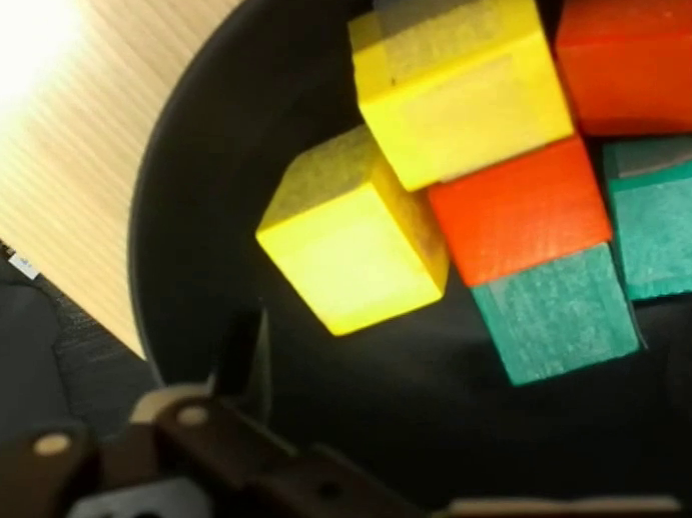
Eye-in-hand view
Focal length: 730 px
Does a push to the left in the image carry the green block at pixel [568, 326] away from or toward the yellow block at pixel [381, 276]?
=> Toward.
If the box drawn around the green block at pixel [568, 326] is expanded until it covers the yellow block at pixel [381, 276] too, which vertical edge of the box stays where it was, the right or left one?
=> Right.
